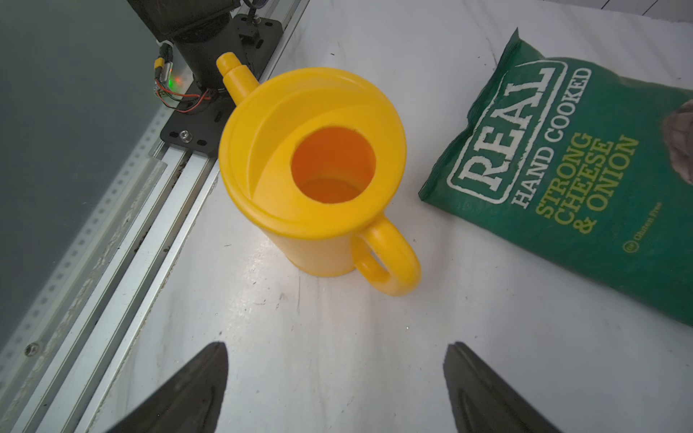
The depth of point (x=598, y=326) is 19.3 centimetres.
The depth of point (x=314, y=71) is 13.0 centimetres.
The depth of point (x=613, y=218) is 18.0 centimetres.
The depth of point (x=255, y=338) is 20.1 centimetres.
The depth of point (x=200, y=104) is 27.7 centimetres.
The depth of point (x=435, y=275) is 21.2 centimetres.
